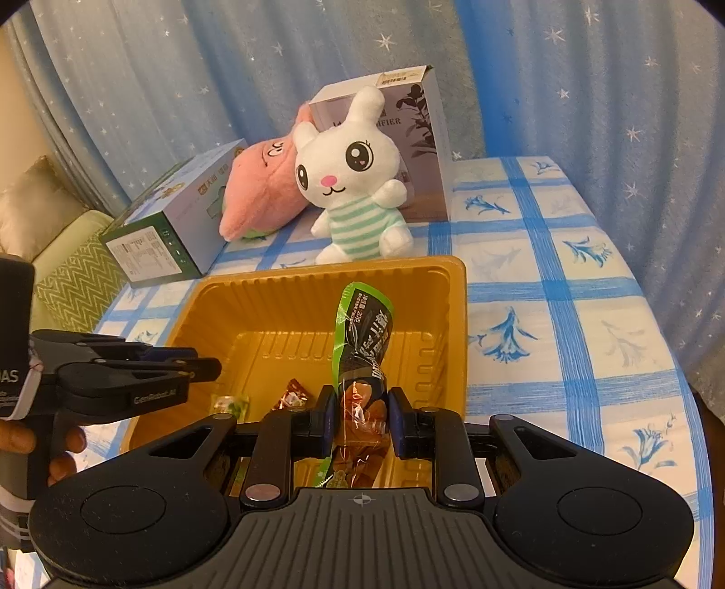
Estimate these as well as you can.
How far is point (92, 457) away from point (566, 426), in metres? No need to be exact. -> 0.52 m.
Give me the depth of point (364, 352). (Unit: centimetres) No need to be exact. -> 14 cm.
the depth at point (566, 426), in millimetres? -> 210 mm.
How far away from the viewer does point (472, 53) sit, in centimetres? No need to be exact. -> 40 cm.
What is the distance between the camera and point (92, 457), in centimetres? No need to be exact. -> 30 cm.
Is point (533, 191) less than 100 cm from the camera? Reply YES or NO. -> YES.
